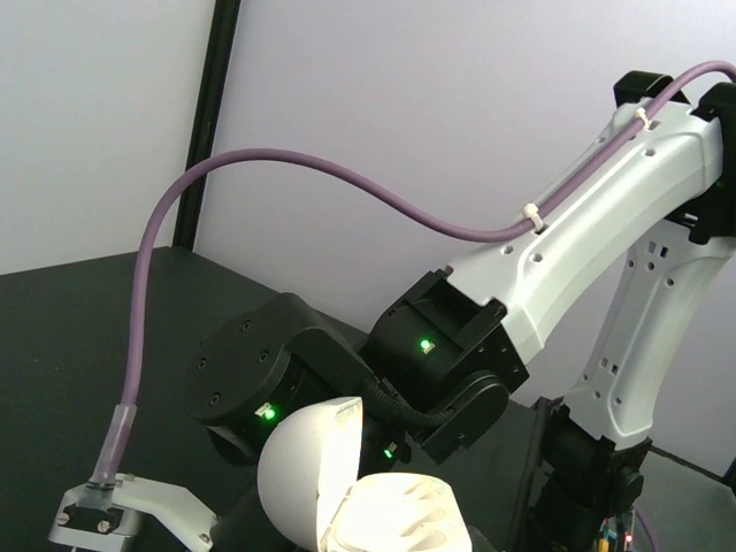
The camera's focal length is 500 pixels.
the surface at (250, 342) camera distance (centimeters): 22.6
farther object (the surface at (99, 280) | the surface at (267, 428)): surface at (99, 280)
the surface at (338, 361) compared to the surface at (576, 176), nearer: surface at (338, 361)
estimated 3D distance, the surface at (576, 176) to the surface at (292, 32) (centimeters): 69.4
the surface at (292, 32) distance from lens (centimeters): 84.0
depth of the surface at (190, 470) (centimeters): 45.8
